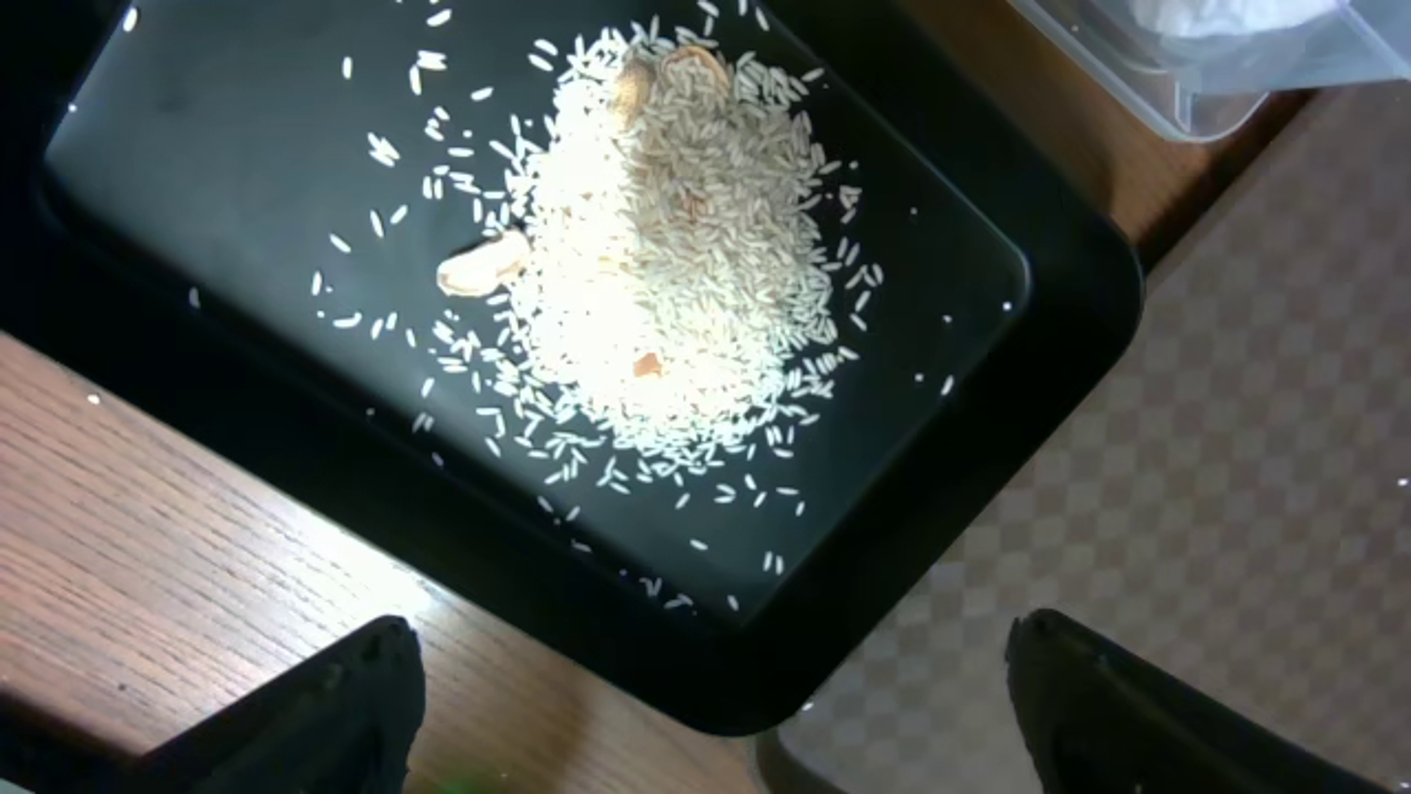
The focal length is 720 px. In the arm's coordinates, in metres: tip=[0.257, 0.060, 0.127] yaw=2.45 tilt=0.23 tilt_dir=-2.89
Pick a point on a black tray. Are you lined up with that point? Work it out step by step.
Black tray: at (208, 184)
Going straight down, the gripper lands at: (651, 393)
Offset right in the image: about -0.121 m
Offset up in the image: about 0.061 m
Image right, in the arm's axes = (cos(yaw), sin(yaw)) = (cos(2.45), sin(2.45)) = (-0.770, 0.638)
Image up, in the arm's axes = (-sin(yaw), cos(yaw)) = (-0.638, -0.770)
Move = offset right * image right + offset up * image up = -0.121 * (-0.770, 0.638) + 0.061 * (-0.638, -0.770) = (0.054, -0.124) m
Target = tip + move = (0.257, 0.060) + (0.054, -0.124) = (0.311, -0.064) m
Length of the move = sqrt(0.054^2 + (-0.124)^2) = 0.135 m
Lined up (within 0.02 m)? 0.135 >= 0.02, so no
